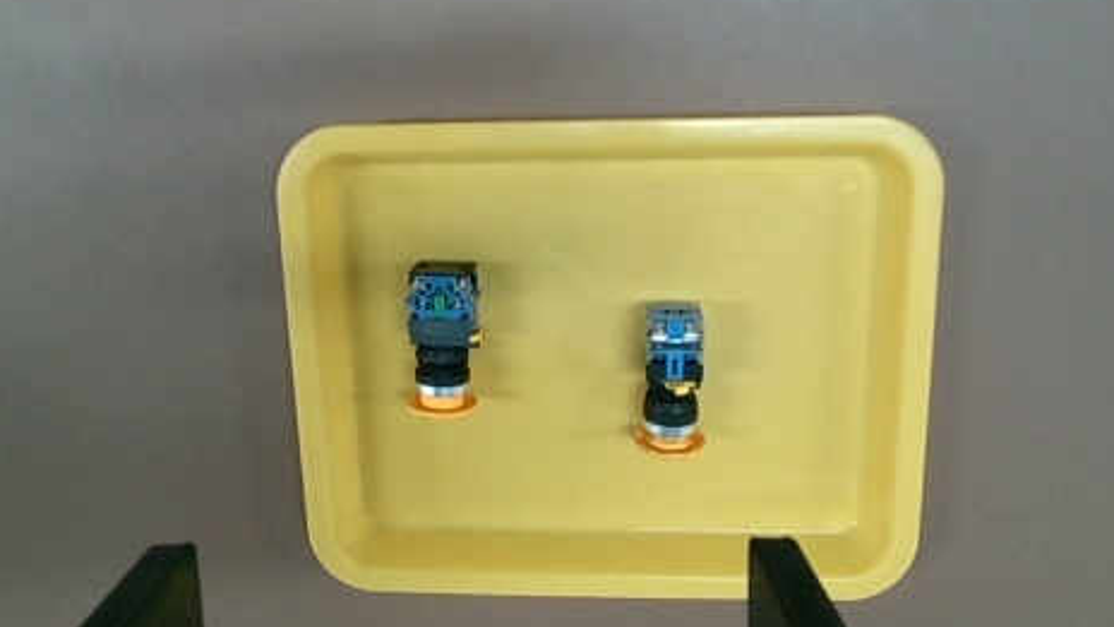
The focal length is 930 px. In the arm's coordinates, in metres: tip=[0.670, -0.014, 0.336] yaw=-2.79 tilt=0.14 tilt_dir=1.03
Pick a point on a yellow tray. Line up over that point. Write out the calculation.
Yellow tray: at (788, 224)
Going straight down, the gripper lands at: (578, 200)
Error right in the image: about 0.109 m
Error up in the image: about -0.012 m
Image right, in the arm's axes = (cos(yaw), sin(yaw)) = (cos(-2.79), sin(-2.79)) = (-0.939, -0.344)
Image up, in the arm's axes = (-sin(yaw), cos(yaw)) = (0.344, -0.939)
Move = error right * image right + error up * image up = 0.109 * (-0.939, -0.344) + (-0.012) * (0.344, -0.939) = (-0.106, -0.026) m
New position = tip + move = (0.670, -0.014) + (-0.106, -0.026) = (0.564, -0.040) m
Length of the move = sqrt((-0.106)^2 + (-0.026)^2) = 0.109 m
Lined up to begin with (within 0.02 m)? 0.109 >= 0.02, so no
